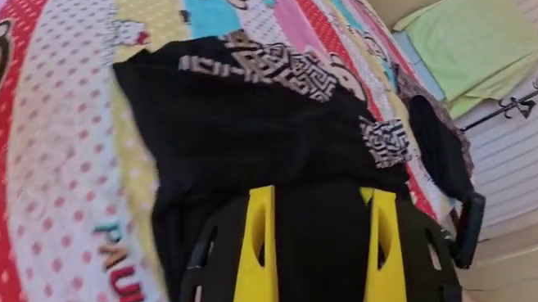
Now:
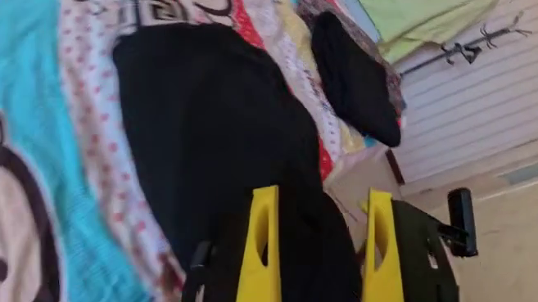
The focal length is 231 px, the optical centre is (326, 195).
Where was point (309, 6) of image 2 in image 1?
[405, 89]
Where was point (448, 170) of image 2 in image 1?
[507, 220]
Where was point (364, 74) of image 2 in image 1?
[450, 148]
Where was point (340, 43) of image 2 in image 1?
[433, 125]
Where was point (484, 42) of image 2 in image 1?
[537, 95]
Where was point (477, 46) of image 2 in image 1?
[531, 100]
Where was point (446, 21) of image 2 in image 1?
[503, 78]
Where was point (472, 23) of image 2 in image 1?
[526, 77]
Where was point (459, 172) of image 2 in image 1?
[518, 222]
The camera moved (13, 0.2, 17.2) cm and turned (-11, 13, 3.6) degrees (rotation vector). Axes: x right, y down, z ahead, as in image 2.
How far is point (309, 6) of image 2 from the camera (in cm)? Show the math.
In image 1: (405, 89)
Lens distortion: too large to triangulate
Depth by eye ≈ 51.8 cm
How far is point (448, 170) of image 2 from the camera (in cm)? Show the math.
In image 1: (507, 220)
Lens distortion: too large to triangulate
Depth by eye ≈ 226.9 cm
